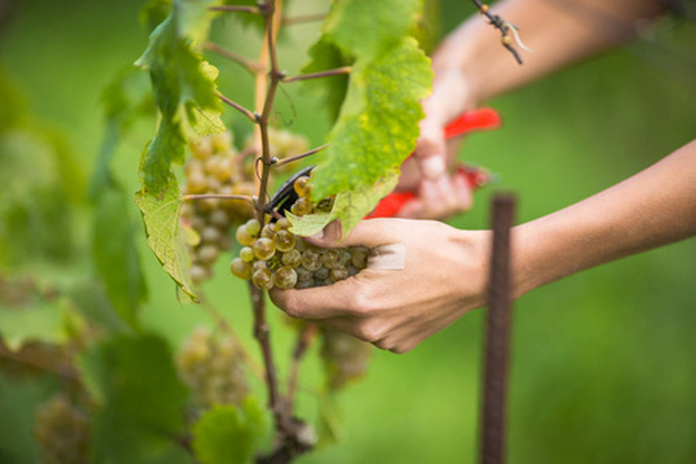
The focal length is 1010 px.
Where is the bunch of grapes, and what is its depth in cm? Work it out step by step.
Pixel: (214, 211)
Edge pixels: (206, 279), (221, 133)
Apparent span = sqrt((221 - 206)**2 + (279 - 133)**2) = 147 px
Real span ~ 12.0 cm
Depth = focal length * real span / apparent span = 1010 * 12.0 / 147 = 82.4 cm
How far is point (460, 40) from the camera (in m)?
1.076
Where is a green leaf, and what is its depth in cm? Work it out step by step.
Pixel: (375, 121)
Edge pixels: (324, 197), (416, 47)
Apparent span = sqrt((416 - 324)**2 + (197 - 47)**2) = 176 px
Real span ~ 11.2 cm
Depth = focal length * real span / apparent span = 1010 * 11.2 / 176 = 64.3 cm
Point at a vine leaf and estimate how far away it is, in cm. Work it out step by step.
Pixel: (166, 231)
Edge pixels: (156, 194), (194, 299)
Apparent span = sqrt((194 - 156)**2 + (299 - 194)**2) = 112 px
Real span ~ 7.6 cm
Depth = focal length * real span / apparent span = 1010 * 7.6 / 112 = 68.5 cm
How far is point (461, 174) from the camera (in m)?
0.987
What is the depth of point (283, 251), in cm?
69.4
